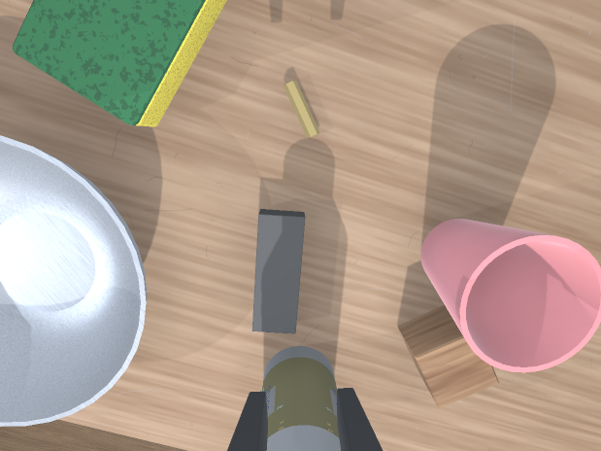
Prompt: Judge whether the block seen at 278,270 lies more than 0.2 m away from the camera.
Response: yep

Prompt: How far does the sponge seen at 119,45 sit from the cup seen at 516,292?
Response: about 0.271 m

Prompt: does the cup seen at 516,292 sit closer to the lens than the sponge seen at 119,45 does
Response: nope

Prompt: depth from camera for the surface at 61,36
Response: about 0.202 m

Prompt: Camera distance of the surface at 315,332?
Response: about 0.288 m

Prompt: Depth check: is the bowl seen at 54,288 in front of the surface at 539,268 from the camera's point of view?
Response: nope

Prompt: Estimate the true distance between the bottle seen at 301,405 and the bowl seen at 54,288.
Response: about 0.189 m

